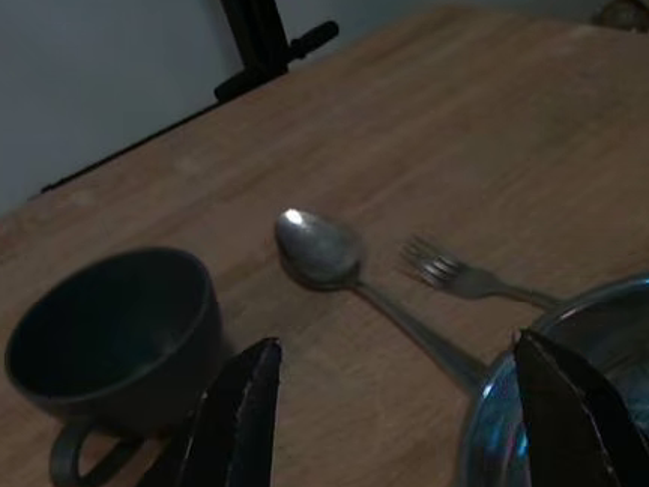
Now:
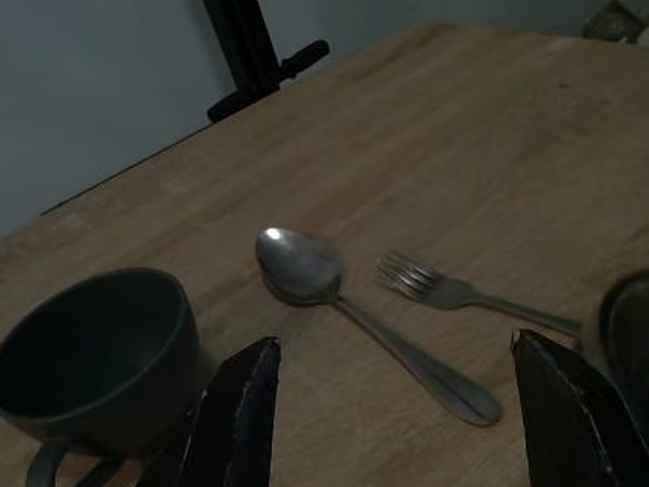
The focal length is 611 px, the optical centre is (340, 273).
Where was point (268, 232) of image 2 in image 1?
[287, 214]
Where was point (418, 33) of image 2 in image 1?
[435, 17]
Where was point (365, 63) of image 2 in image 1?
[381, 46]
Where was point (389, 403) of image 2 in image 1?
[413, 391]
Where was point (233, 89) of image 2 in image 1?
[241, 68]
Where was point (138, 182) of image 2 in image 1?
[150, 160]
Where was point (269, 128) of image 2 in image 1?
[284, 109]
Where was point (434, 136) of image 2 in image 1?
[453, 122]
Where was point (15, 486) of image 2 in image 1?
[31, 464]
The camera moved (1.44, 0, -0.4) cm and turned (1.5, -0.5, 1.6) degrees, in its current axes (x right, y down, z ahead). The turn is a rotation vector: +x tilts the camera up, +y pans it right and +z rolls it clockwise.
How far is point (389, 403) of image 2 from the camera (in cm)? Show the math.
In image 1: (413, 391)
Lens distortion: small
With the camera's turn undone = (413, 391) rotated by (-1.5, 0.5, -1.6) degrees = (422, 406)
Disparity in x = 422 - 389 = 33 px
Pixels from centre = 422 - 340 = 82 px
Depth = (focal length * move right - pixels from centre * move ahead) / disparity = (611 * 1.44 - 82 * (-0.4)) / 33 = (879.84 - (-32.8)) / 33 = 912.64 / 33 = 27.7 cm
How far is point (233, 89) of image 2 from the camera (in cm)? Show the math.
In image 1: (241, 68)
Lens distortion: small
With the camera's turn undone = (241, 68) rotated by (-1.5, 0.5, -1.6) degrees = (242, 89)
Disparity in x = 242 - 233 = 9 px, too small to triangulate
Depth: about 112.6 cm
